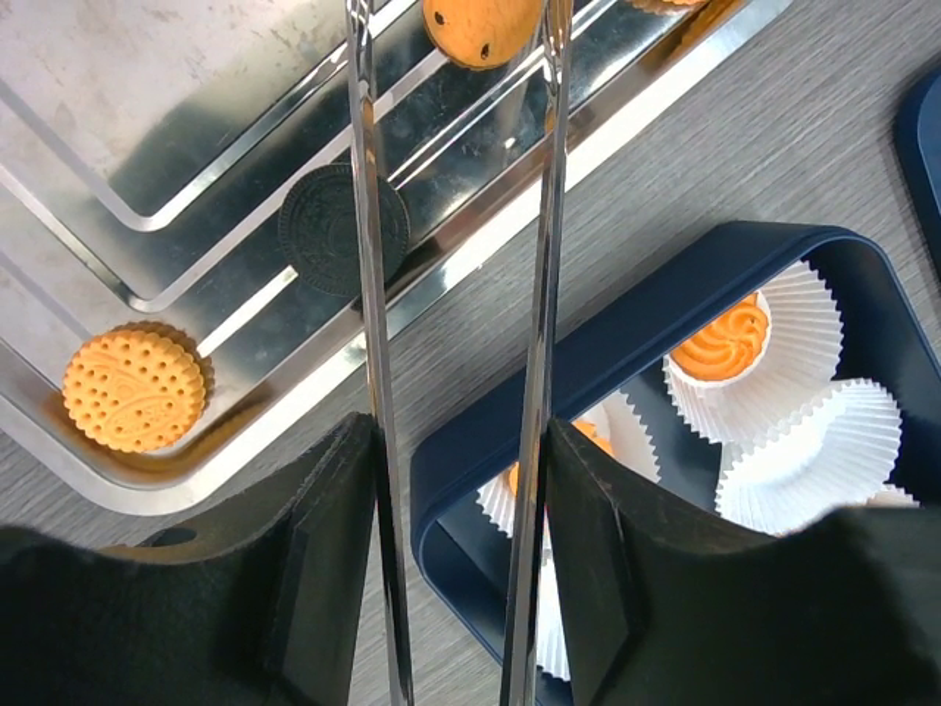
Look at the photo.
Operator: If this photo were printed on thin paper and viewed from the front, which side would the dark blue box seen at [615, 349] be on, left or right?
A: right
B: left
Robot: A
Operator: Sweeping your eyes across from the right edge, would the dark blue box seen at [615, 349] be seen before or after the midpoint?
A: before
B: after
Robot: A
